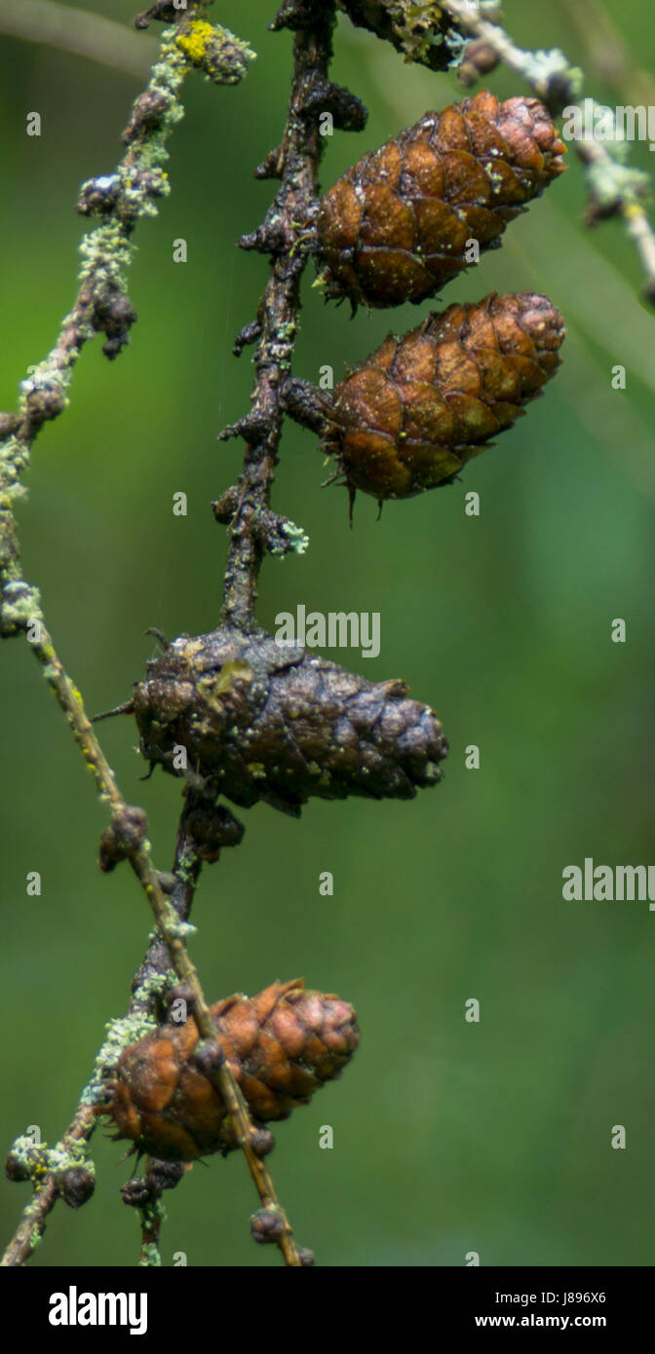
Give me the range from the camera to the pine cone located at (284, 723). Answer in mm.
198mm

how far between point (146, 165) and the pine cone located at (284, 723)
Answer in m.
0.062m

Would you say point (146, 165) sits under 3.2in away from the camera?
no

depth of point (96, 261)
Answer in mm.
197mm

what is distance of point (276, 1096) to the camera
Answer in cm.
18.9cm

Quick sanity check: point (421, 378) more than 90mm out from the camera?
yes

